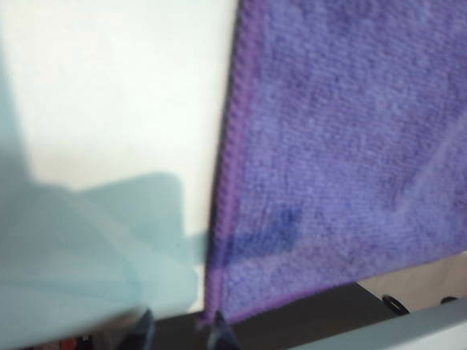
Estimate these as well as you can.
Is 0.04 meters more than the distance from the fingertips to the cloth at [342, 188]?
No.
